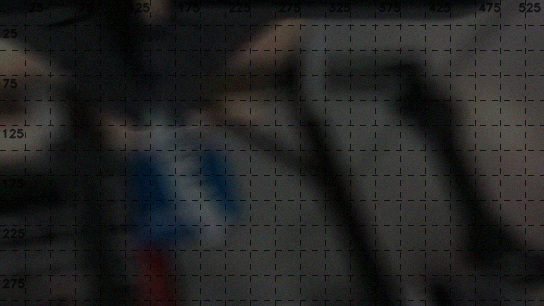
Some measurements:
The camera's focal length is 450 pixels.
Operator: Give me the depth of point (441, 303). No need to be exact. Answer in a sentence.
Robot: Point (441, 303) lies at roughly 6.1 metres from the camera.
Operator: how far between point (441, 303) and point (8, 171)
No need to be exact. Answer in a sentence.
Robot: The actual distance between point (441, 303) and point (8, 171) is close to 5.6 metres.
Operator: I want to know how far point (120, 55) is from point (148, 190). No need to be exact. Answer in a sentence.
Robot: Measured point to point, point (120, 55) and point (148, 190) are 2.3 metres apart.
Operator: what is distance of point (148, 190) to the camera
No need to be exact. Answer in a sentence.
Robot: Point (148, 190) is at a depth of 2.3 metres.
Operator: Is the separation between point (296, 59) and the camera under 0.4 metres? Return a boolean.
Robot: false
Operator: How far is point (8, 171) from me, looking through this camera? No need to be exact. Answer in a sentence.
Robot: Seen from the camera, point (8, 171) lies at a depth of 2.2 metres.
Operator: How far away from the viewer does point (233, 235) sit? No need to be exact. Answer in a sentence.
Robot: Seen from the camera, point (233, 235) lies at a depth of 3.9 metres.
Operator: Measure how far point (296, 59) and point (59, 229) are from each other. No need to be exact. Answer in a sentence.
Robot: Point (59, 229) lies at a distance from point (296, 59) of about 1.9 metres.
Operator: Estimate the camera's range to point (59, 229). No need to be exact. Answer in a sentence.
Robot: The camera sees point (59, 229) at a depth of 2.2 metres.
